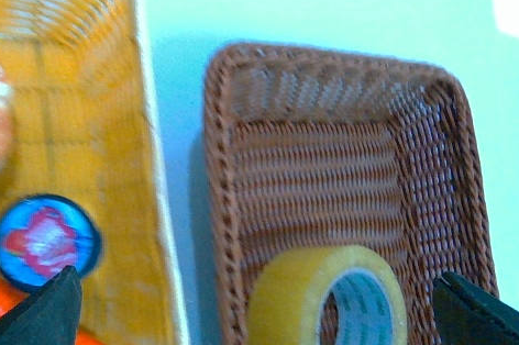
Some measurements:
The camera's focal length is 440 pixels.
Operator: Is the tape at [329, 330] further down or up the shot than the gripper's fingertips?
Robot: down
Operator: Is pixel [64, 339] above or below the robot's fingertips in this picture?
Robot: below
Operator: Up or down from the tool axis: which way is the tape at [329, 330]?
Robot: down
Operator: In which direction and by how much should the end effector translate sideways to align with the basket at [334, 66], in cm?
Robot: right 8.2 centimetres
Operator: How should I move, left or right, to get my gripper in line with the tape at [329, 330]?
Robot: right
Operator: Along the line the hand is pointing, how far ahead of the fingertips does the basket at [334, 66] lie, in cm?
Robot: 25.0 centimetres
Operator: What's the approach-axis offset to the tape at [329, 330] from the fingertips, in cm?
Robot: 16.7 centimetres
